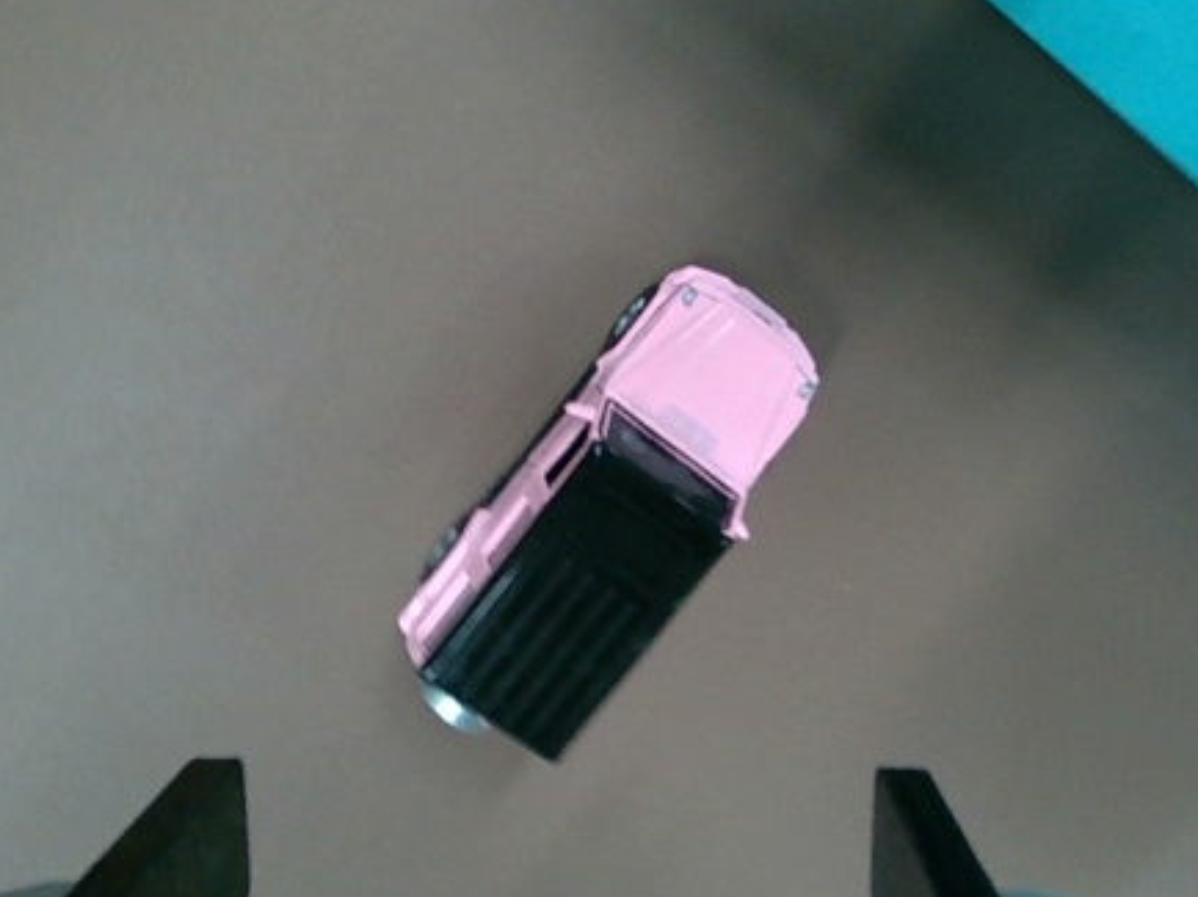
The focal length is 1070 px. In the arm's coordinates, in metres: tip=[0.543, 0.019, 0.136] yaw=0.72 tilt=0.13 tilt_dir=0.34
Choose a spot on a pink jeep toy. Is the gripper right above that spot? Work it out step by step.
Pink jeep toy: at (556, 580)
Spot straight below the gripper: (543, 584)
Offset right in the image ~ 0.003 m
Offset up in the image ~ 0.000 m
Image right, in the arm's axes = (cos(yaw), sin(yaw)) = (cos(0.72), sin(0.72)) = (0.752, 0.659)
Image up, in the arm's axes = (-sin(yaw), cos(yaw)) = (-0.659, 0.752)
Move = offset right * image right + offset up * image up = 0.003 * (0.752, 0.659) + 0.000 * (-0.659, 0.752) = (0.002, 0.002) m
Target = tip + move = (0.543, 0.019) + (0.002, 0.002) = (0.545, 0.021) m
Length of the move = sqrt(0.002**2 + 0.002**2) = 0.003 m
Lined up (within 0.02 m)? 0.003 < 0.02, so yes
